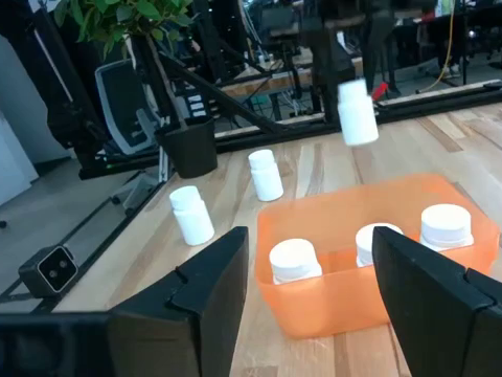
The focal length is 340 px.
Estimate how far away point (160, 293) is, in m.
0.064
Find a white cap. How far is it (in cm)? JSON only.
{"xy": [447, 218], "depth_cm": 26.1}
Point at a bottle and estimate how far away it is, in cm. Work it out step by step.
Location: (188, 205)
Endpoints: (177, 220), (206, 210)
Span in the image = √((206 − 177)² + (220 − 210)²) = 31 px
Real span ≈ 3.8 cm
Depth = focal length × real span / span in the image = 340 × 3.8 / 31 = 41.7 cm
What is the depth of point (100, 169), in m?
0.829
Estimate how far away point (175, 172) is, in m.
0.727
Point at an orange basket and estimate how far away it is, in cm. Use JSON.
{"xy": [323, 305], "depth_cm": 25.5}
